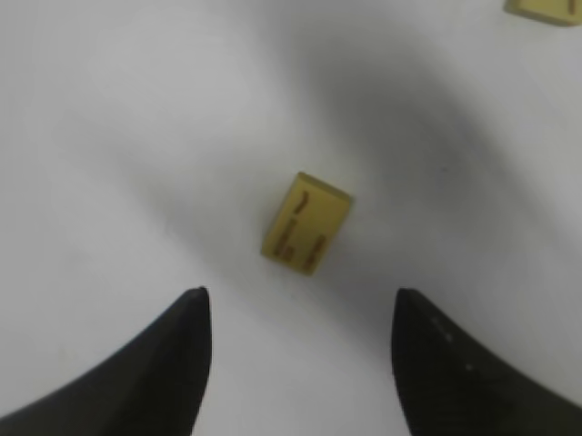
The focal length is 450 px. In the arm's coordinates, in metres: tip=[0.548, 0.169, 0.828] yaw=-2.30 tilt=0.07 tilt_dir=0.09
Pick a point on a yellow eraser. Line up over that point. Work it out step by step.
Yellow eraser: pixel (310, 218)
Spot straight below the gripper: (304, 244)
Offset right in the picture ≈ 0.003 m
Offset up in the picture ≈ 0.010 m
Picture right, in the arm's axes = (cos(yaw), sin(yaw)) = (cos(-2.30), sin(-2.30)) = (-0.666, -0.746)
Picture up, in the arm's axes = (-sin(yaw), cos(yaw)) = (0.746, -0.666)
Move = offset right × picture right + offset up × picture up = 0.003 × (-0.666, -0.746) + 0.010 × (0.746, -0.666) = (0.005, -0.009) m
Target = tip + move = (0.548, 0.169) + (0.005, -0.009) = (0.553, 0.160) m
Length of the move = √(0.005² + (-0.009)²) = 0.010 m
Already lined up (within 0.02 m)? 0.010 < 0.02, so yes
